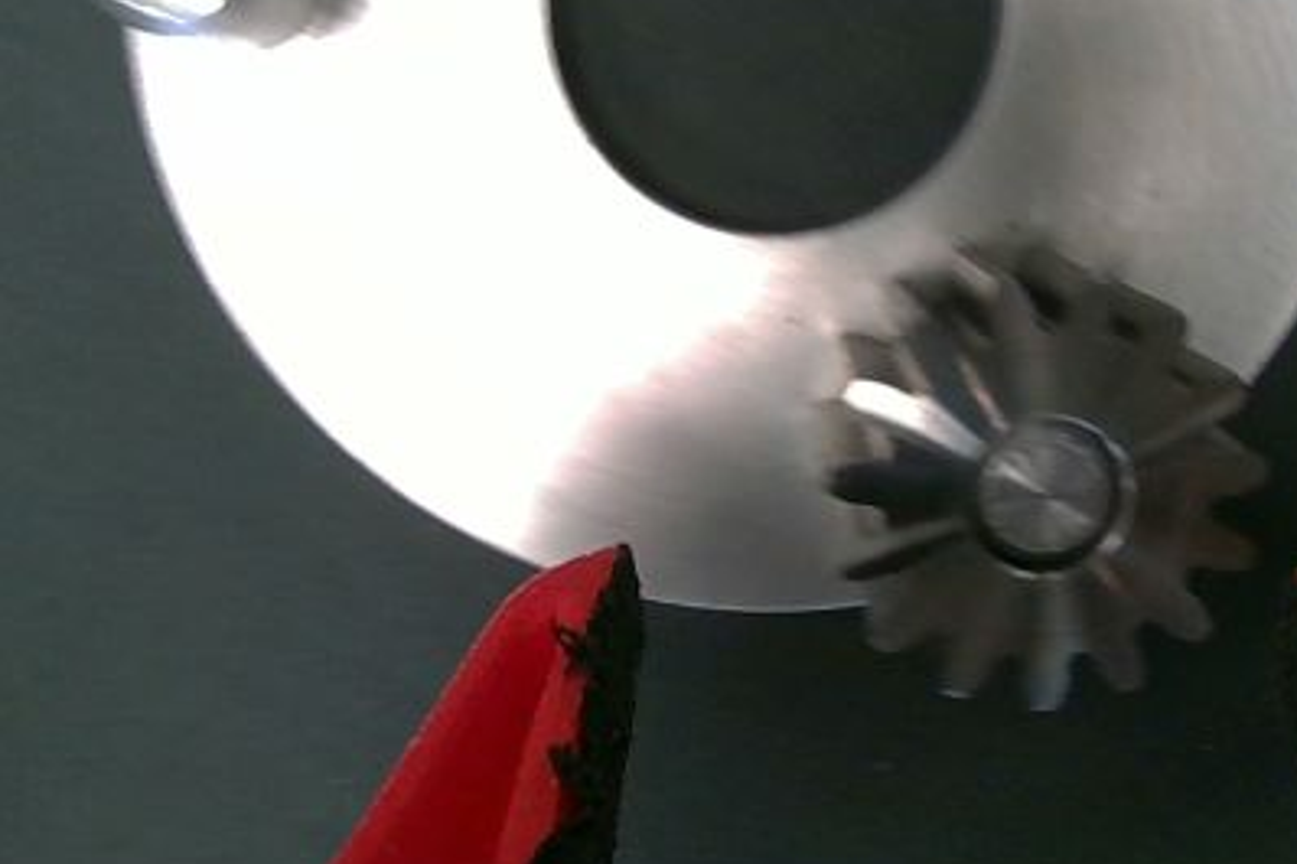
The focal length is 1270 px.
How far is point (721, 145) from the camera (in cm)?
14.1
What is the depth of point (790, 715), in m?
0.152
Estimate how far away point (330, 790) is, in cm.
15.1
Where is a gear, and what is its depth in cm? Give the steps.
Pixel: (1041, 461)
Edge pixels: (842, 457), (1218, 499)
Size in pixels = √((1218 - 842)² + (499 - 457)²) = 378 px
True size ≈ 3.6 cm
Distance = focal length × true size / size in pixels = 1270 × 3.6 / 378 = 12.1 cm
